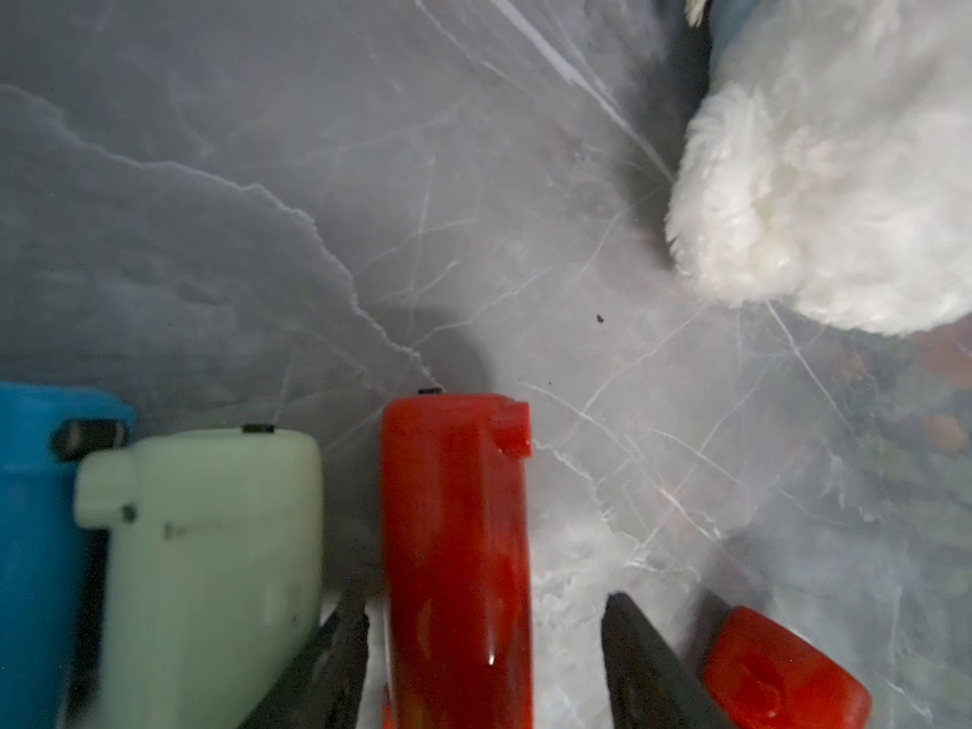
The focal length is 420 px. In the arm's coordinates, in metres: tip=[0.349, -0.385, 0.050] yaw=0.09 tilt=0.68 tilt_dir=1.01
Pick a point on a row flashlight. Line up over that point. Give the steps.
Row flashlight: at (456, 519)
Spot straight below the gripper: (494, 614)
Offset right in the image ≈ -0.011 m
Offset up in the image ≈ 0.022 m
Image right, in the arm's axes = (cos(yaw), sin(yaw)) = (cos(0.09), sin(0.09)) = (0.996, 0.090)
Image up, in the arm's axes = (-sin(yaw), cos(yaw)) = (-0.090, 0.996)
Move = offset right * image right + offset up * image up = -0.011 * (0.996, 0.090) + 0.022 * (-0.090, 0.996) = (-0.013, 0.021) m
Target = tip + move = (0.349, -0.385) + (-0.013, 0.021) = (0.336, -0.364) m
Distance to move = sqrt((-0.013)^2 + 0.021^2) = 0.025 m
Lined up to begin with (within 0.02 m)? 0.025 >= 0.02, so no
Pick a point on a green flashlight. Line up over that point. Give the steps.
Green flashlight: at (206, 551)
Spot straight below the gripper: (494, 614)
Offset right in the image ≈ -0.054 m
Offset up in the image ≈ 0.021 m
Image right, in the arm's axes = (cos(yaw), sin(yaw)) = (cos(0.09), sin(0.09)) = (0.996, 0.090)
Image up, in the arm's axes = (-sin(yaw), cos(yaw)) = (-0.090, 0.996)
Move = offset right * image right + offset up * image up = -0.054 * (0.996, 0.090) + 0.021 * (-0.090, 0.996) = (-0.056, 0.016) m
Target = tip + move = (0.349, -0.385) + (-0.056, 0.016) = (0.293, -0.369) m
Distance to move = sqrt((-0.056)^2 + 0.016^2) = 0.058 m
Lined up to begin with (within 0.02 m)? 0.058 >= 0.02, so no
